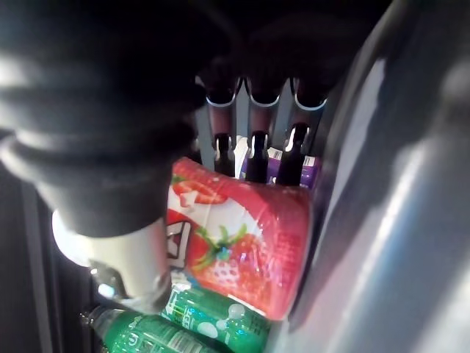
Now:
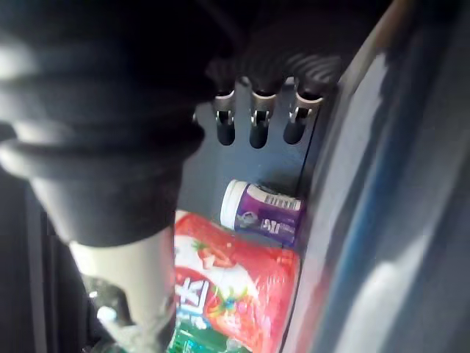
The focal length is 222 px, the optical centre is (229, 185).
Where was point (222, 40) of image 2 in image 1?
on the gripper
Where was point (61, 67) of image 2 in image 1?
on the gripper
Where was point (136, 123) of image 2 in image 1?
on the gripper
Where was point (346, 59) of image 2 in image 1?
on the gripper
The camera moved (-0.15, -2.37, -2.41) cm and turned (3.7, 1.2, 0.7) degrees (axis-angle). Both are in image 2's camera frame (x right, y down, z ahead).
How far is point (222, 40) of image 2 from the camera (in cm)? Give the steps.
Match in image 1: it moves with the camera, so can't triangulate
Depth ≈ 5.5 cm
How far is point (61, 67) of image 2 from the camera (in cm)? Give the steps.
Match in image 1: it moves with the camera, so can't triangulate
Depth ≈ 3.9 cm
